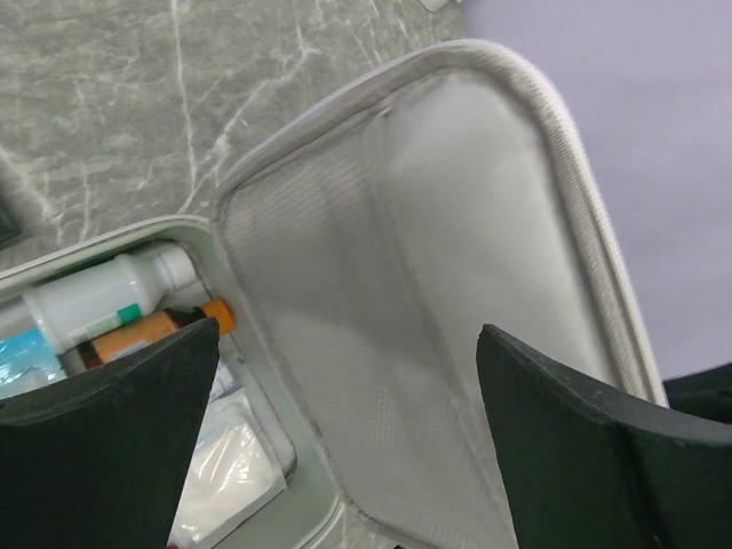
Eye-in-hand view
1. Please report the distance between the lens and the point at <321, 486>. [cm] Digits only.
36.0
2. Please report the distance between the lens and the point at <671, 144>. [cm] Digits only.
48.0
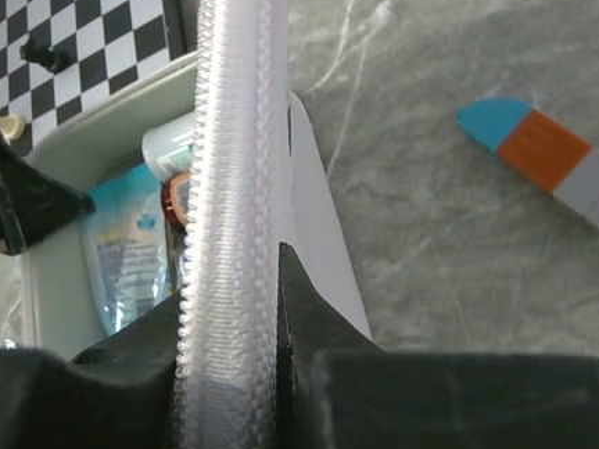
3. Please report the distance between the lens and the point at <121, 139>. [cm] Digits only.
42.9
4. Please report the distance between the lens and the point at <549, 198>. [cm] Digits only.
32.3
